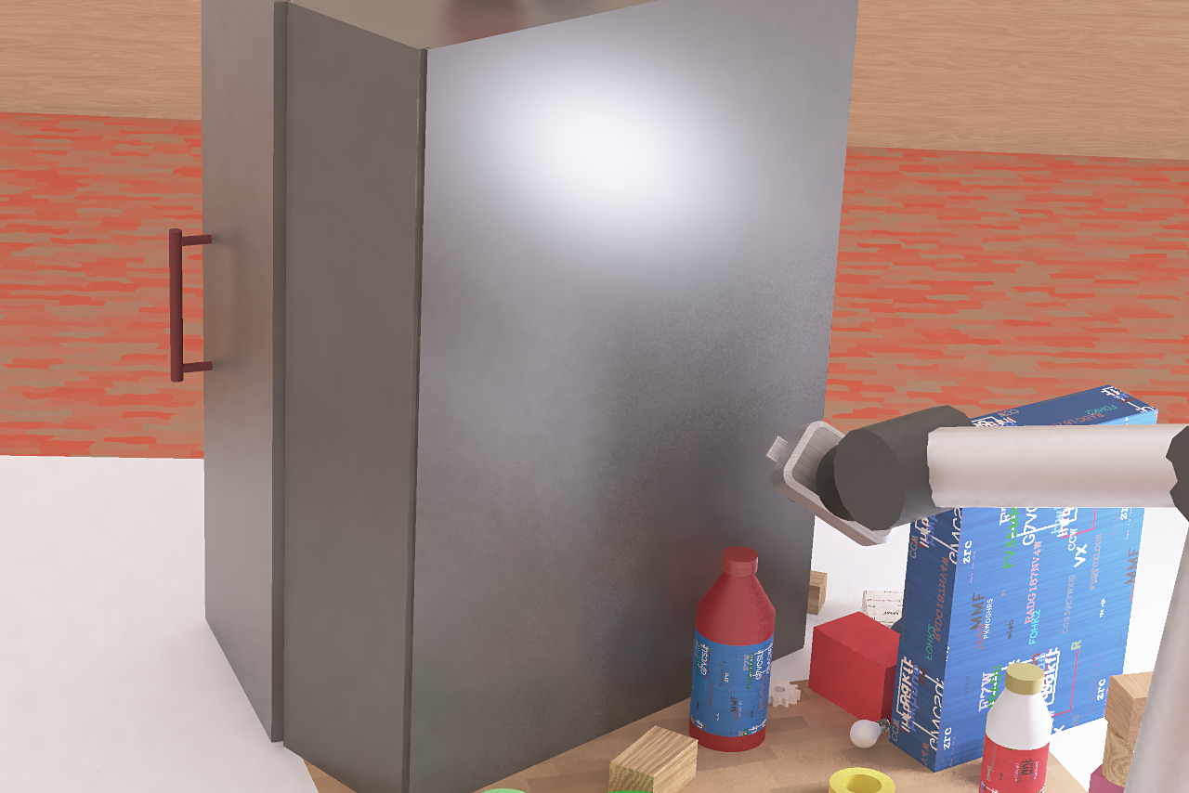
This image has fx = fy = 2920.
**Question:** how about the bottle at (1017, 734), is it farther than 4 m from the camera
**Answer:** no

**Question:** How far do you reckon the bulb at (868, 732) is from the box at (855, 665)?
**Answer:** 0.07 m

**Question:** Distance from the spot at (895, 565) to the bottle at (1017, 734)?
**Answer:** 0.50 m

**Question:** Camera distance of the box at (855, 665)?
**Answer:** 2.50 m

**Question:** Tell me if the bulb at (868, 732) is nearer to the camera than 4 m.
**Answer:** yes

